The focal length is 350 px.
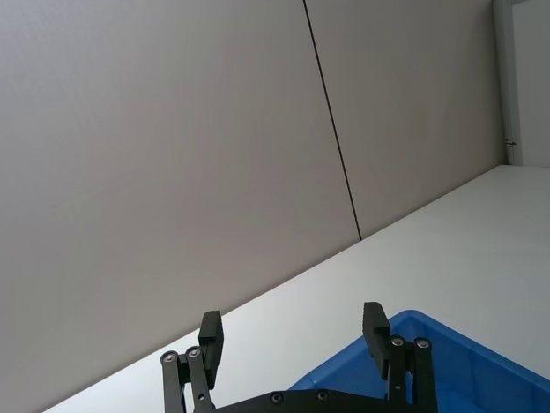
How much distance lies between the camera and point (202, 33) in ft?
1.53

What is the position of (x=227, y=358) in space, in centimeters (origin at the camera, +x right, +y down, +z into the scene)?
(-6.0, 19.2, 44.0)

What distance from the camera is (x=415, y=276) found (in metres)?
0.50

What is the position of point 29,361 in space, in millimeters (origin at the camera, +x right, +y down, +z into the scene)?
(-297, 187, 418)

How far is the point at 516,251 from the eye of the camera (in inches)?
19.16

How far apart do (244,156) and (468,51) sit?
519 mm

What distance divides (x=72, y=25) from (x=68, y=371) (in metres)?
0.42

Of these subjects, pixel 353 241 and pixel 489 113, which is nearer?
pixel 353 241

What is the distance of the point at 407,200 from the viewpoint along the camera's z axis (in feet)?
2.26

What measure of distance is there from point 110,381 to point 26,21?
1.457 ft

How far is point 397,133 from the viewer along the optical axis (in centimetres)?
64.4

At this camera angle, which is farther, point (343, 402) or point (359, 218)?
point (359, 218)

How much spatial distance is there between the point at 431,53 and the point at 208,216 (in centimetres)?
51.3

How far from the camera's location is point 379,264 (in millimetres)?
553

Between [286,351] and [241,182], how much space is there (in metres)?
0.24

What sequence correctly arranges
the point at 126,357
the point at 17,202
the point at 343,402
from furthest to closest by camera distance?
the point at 126,357
the point at 17,202
the point at 343,402

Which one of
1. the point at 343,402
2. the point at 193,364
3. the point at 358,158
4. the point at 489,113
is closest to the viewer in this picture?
the point at 343,402

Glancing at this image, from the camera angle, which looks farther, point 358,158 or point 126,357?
point 358,158

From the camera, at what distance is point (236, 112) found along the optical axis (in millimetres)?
502

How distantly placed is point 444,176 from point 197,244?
20.92 inches

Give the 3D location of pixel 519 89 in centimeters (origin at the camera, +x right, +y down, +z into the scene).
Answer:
(49.7, -23.7, 69.6)

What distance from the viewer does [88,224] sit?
42.7cm

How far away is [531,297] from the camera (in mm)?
399
